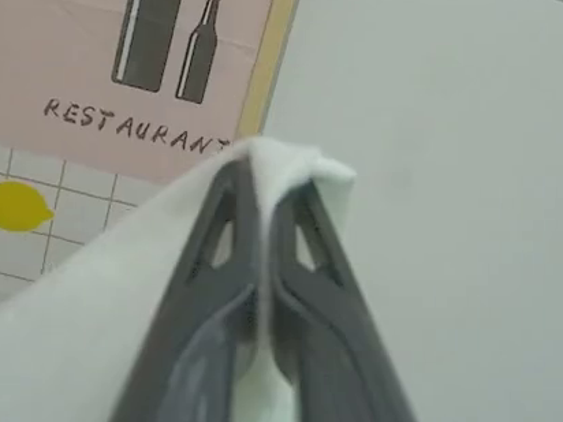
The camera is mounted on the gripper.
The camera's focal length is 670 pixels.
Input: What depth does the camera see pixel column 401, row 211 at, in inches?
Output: 32.0 inches
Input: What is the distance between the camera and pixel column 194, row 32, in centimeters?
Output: 59.4 centimeters
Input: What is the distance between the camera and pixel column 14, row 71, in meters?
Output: 0.580 meters
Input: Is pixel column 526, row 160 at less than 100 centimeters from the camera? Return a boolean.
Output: true
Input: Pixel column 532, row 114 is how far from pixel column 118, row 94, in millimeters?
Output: 477 millimeters
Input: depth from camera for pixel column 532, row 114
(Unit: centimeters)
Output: 79.1 centimeters
